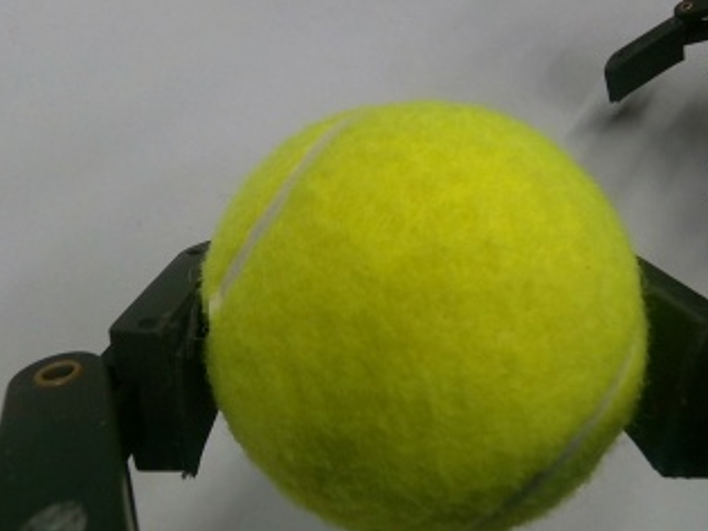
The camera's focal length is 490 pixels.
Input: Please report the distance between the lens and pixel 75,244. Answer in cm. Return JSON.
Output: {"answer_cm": 17.4}
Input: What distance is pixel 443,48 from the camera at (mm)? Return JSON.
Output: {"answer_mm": 267}
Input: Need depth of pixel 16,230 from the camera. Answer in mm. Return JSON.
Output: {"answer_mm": 171}
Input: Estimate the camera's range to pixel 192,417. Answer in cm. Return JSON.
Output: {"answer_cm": 7.7}
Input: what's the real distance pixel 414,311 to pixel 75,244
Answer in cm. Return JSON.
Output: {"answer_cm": 15.9}
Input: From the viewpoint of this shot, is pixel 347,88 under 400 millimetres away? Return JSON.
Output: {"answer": true}
